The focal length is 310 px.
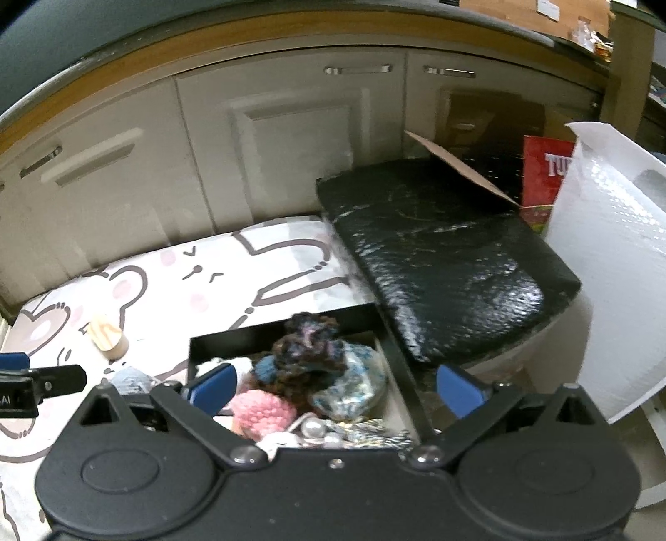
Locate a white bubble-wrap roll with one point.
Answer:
(612, 266)

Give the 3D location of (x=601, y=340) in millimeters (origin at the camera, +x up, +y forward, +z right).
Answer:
(-71, 303, 355)

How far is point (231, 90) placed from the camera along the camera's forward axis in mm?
356

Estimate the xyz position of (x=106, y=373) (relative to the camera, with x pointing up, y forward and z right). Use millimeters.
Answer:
(-116, 319, -316)

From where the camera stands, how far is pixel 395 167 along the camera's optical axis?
0.482 metres

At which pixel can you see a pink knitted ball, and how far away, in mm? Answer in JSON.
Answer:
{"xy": [262, 412], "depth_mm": 249}

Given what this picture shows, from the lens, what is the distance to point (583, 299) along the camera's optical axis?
0.334 metres

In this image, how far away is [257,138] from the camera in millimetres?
425

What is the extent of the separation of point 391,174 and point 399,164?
48mm

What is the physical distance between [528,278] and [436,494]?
1.079 feet

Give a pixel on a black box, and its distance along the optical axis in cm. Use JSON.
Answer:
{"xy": [391, 354], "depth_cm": 29.3}

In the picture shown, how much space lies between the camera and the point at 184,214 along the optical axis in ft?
1.552

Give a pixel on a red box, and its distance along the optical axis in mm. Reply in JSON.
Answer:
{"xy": [545, 179], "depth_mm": 372}

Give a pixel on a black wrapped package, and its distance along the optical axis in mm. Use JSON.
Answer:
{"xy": [441, 258], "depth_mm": 333}

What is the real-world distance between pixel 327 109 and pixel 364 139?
86 mm

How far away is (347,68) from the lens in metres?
0.379

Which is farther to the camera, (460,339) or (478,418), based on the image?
(460,339)

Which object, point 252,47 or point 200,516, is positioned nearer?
point 200,516

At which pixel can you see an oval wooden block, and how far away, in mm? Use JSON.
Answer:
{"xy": [107, 335], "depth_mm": 338}

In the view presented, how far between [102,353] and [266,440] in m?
0.302

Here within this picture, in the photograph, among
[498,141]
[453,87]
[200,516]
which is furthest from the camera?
[498,141]

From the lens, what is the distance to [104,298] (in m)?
0.420

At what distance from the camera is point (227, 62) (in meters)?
0.322
